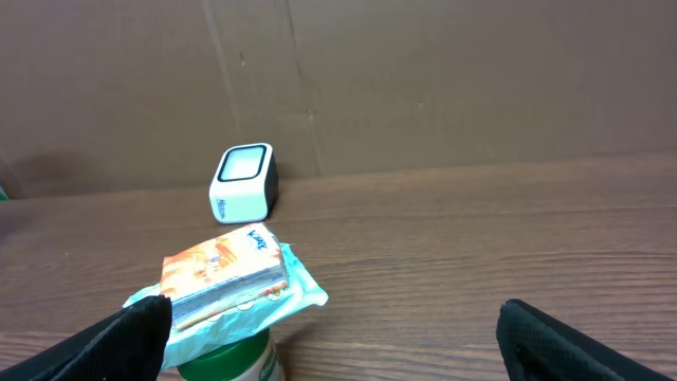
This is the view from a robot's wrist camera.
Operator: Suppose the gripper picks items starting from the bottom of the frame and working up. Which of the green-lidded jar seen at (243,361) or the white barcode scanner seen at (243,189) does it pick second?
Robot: The white barcode scanner
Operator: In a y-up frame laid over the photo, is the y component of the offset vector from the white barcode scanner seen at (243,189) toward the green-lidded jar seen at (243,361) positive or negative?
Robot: Negative
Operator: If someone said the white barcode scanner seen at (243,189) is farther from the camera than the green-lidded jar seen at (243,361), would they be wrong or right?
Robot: Right
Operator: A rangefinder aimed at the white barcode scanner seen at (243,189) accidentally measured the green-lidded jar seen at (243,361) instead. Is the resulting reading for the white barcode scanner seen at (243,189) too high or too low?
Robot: Too low
